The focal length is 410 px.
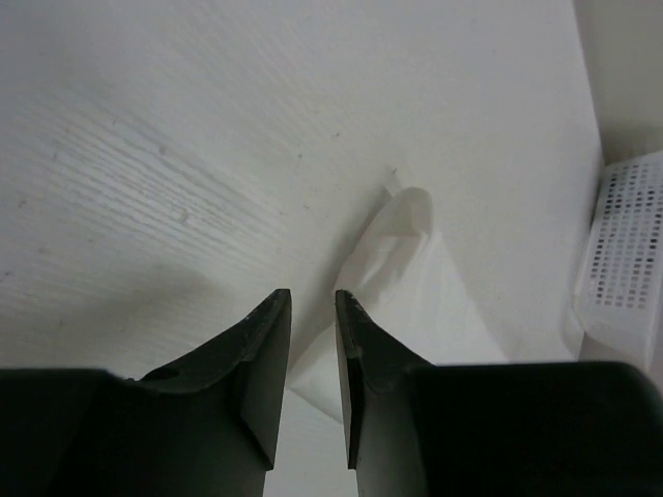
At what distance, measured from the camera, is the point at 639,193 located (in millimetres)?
641

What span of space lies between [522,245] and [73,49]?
43.6cm

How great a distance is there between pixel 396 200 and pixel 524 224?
0.845 feet

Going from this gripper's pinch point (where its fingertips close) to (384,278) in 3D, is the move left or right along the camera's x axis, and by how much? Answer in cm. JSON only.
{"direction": "right", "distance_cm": 3.9}

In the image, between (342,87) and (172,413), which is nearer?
(172,413)

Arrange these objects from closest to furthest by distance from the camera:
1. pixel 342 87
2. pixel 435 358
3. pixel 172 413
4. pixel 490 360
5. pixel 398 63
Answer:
pixel 172 413 → pixel 342 87 → pixel 398 63 → pixel 435 358 → pixel 490 360

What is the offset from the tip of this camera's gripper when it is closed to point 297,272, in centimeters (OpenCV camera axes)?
(-0.8, -0.7, 5.0)

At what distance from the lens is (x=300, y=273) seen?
0.201m

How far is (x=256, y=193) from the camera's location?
17.6 centimetres

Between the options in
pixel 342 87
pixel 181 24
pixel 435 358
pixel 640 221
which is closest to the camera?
pixel 181 24

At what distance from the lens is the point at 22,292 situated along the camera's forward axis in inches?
4.68

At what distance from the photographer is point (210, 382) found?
6.5 centimetres

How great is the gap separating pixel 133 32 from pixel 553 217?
0.526 m

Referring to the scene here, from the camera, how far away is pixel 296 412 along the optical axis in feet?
0.689

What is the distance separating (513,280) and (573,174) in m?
0.242

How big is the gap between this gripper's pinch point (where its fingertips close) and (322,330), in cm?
7.3

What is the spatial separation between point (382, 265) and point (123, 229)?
0.136 metres

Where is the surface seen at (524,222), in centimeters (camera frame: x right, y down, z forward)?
(21.8, -3.5, 43.5)

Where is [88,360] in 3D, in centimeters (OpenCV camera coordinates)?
(-7.9, 3.6, 13.4)

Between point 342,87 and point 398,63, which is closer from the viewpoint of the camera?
point 342,87

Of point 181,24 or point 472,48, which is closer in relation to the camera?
point 181,24

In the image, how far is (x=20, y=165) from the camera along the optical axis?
0.377 ft

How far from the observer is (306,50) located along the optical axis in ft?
0.612

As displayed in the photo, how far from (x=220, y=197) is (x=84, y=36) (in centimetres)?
6.8

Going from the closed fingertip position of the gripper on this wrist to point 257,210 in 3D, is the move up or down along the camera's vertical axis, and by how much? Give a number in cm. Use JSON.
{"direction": "up", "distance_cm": 3.6}

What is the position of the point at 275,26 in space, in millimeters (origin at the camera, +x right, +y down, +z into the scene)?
(-21, -98, 172)

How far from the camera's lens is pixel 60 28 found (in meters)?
0.118
